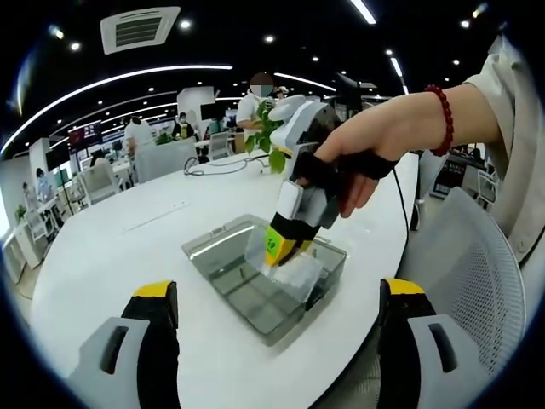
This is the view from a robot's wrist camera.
Question: depth of the surface at x=226, y=285
Answer: It's roughly 9.2 inches from the lens.

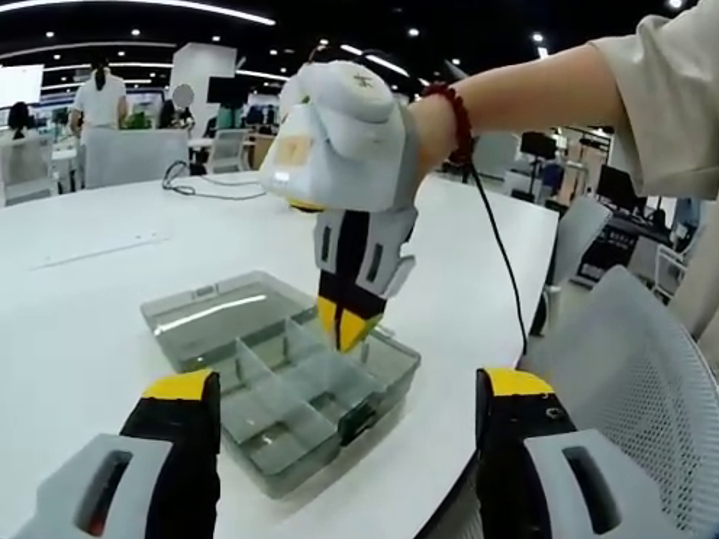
Question: depth of the surface at x=215, y=302
Answer: It's roughly 11.9 inches from the lens.

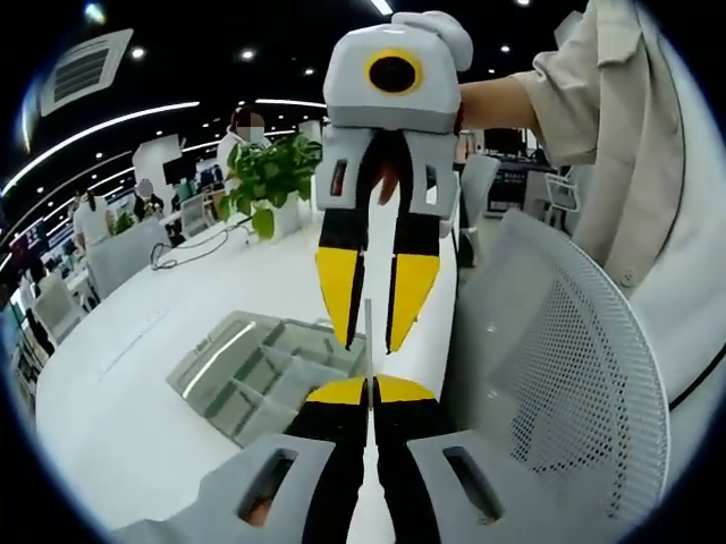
Question: depth of the surface at x=475, y=419
Answer: It's roughly 6.9 inches from the lens.

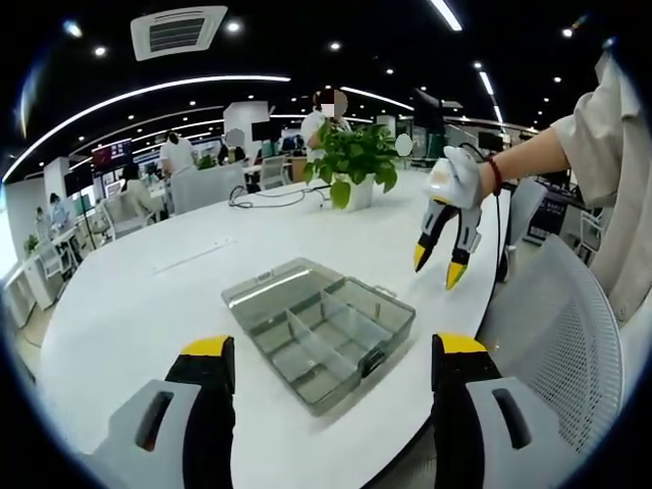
Question: depth of the surface at x=249, y=71
Answer: It's roughly 120.8 inches from the lens.

